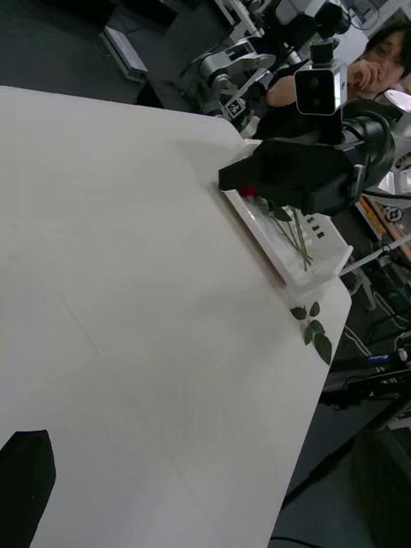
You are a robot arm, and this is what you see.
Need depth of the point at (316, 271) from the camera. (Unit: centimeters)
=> 88.8 cm.
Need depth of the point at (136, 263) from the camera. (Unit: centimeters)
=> 50.3 cm.
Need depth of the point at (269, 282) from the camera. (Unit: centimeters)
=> 76.0 cm.
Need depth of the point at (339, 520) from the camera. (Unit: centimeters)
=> 178.7 cm.
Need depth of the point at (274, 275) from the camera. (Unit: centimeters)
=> 79.3 cm.
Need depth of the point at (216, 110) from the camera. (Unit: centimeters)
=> 235.1 cm.
